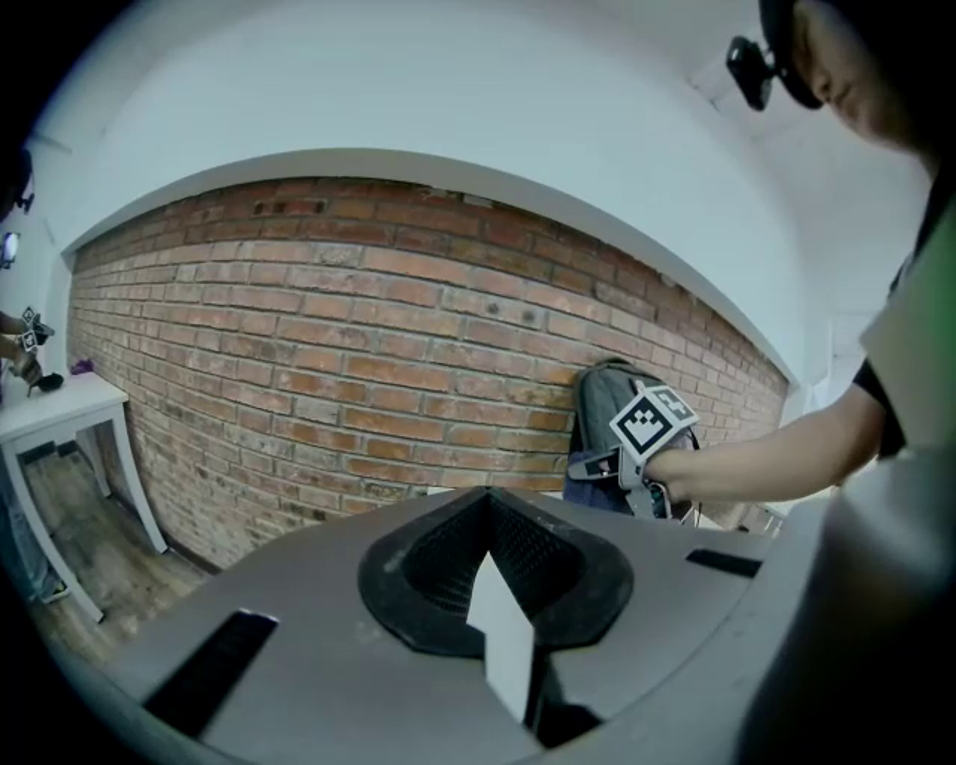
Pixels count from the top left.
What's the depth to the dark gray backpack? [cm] Approximately 27.7 cm.
